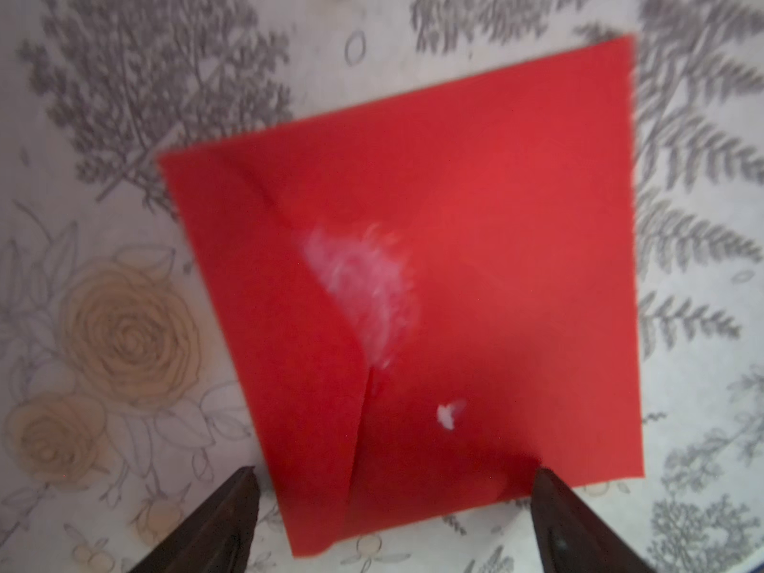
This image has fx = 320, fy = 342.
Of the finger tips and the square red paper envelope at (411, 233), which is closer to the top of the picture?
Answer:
The square red paper envelope at (411, 233).
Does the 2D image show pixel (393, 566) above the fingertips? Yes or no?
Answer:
No.
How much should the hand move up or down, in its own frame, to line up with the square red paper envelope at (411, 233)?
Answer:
Up: 6.5 centimeters.
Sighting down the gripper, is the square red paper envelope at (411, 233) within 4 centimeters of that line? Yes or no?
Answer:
No.
